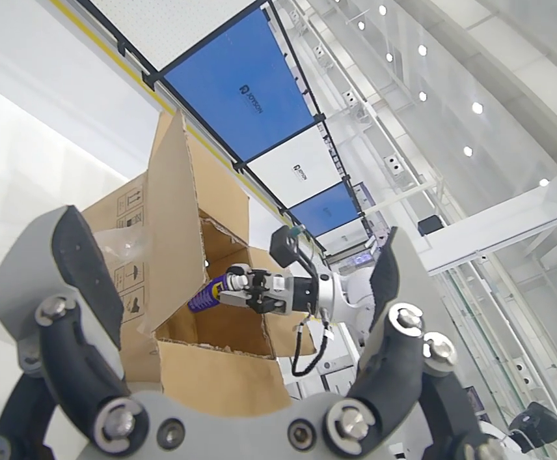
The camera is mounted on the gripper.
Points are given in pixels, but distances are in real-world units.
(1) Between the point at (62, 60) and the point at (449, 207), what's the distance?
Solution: They're about 6.65 meters apart.
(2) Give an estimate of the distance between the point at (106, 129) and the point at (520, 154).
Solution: Roughly 6.42 meters.
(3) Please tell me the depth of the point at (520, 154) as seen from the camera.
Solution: I'd say 5.53 meters.
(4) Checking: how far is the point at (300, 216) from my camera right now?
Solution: Somewhere near 4.81 meters.
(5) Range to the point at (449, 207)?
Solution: That's 6.39 meters.
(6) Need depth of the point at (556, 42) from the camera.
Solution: The point at (556, 42) sits about 4.71 meters away.
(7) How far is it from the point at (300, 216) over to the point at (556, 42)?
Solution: 4.67 meters or so.
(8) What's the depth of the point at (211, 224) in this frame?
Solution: I'd estimate 0.56 meters.
